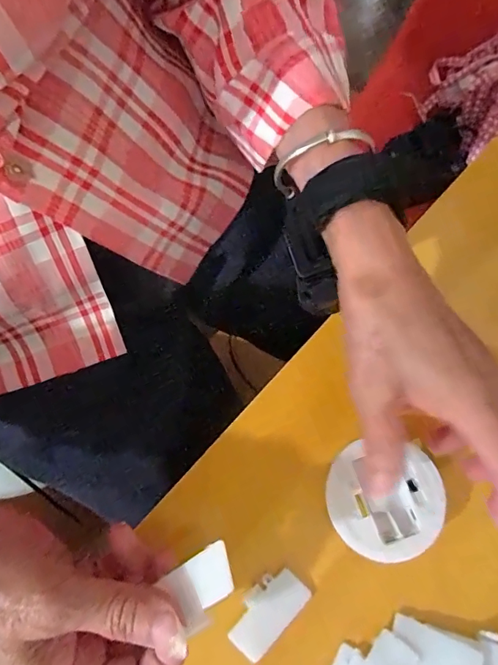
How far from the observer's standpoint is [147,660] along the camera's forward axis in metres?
0.198

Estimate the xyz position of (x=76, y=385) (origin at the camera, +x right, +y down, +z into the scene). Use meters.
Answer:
(-0.120, 0.037, 0.314)

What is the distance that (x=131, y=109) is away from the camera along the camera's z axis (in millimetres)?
261

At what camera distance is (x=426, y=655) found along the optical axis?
24.6cm

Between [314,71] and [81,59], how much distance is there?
12.3cm

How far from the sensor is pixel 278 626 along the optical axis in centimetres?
25.3

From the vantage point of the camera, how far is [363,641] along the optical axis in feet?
0.831

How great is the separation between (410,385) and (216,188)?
193mm

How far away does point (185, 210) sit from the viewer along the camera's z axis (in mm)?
299

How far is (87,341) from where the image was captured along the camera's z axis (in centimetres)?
31.3

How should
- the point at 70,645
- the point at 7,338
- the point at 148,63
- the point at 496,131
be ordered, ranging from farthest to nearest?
the point at 496,131, the point at 7,338, the point at 148,63, the point at 70,645

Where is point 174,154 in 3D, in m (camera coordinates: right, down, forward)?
(-0.049, -0.117, 0.296)

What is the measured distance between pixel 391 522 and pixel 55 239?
0.251m

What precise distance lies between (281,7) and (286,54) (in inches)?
1.13

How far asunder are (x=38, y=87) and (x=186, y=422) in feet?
0.749

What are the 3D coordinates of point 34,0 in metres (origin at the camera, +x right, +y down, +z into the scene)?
(-0.075, -0.116, 0.158)

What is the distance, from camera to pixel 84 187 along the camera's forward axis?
9.70 inches

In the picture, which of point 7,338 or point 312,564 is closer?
point 312,564

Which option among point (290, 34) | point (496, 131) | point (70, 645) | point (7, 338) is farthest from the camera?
point (496, 131)

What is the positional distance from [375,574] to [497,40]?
1.878 ft

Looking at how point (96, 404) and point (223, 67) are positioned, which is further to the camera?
point (96, 404)

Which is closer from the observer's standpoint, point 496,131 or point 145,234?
point 145,234

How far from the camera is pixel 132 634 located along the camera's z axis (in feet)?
0.622
